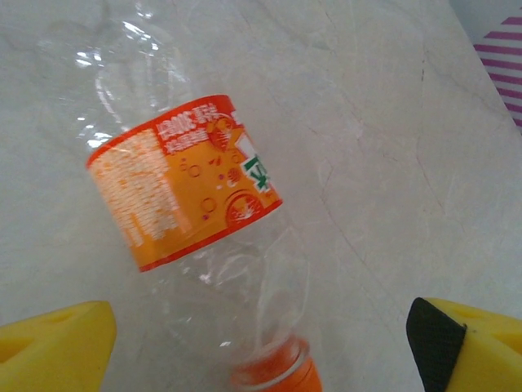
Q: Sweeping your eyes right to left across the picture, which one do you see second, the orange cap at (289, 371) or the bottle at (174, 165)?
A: The bottle
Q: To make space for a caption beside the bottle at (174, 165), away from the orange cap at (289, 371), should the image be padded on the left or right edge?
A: Left
